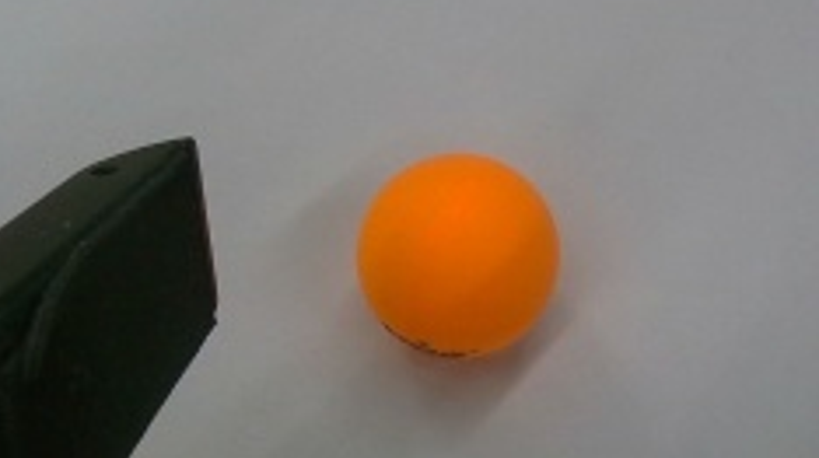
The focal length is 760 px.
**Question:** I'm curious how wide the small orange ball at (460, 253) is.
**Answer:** about 3.8 centimetres

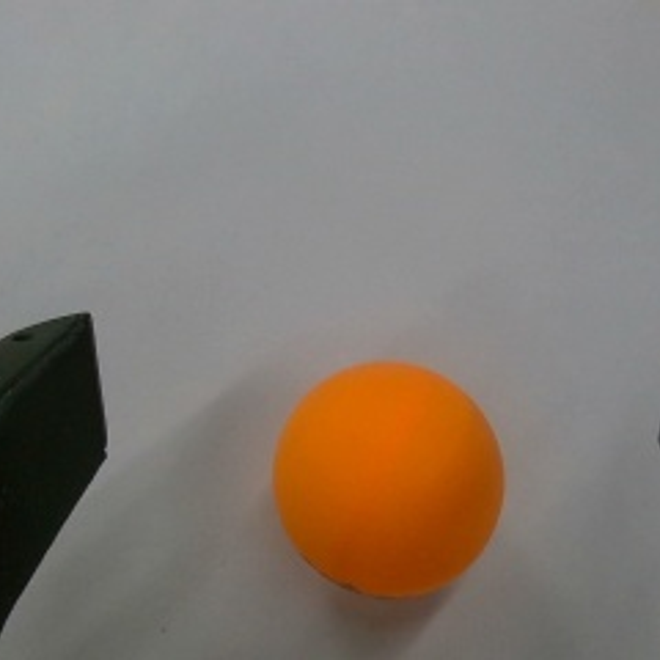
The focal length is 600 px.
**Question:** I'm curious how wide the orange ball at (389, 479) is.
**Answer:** about 3.8 centimetres

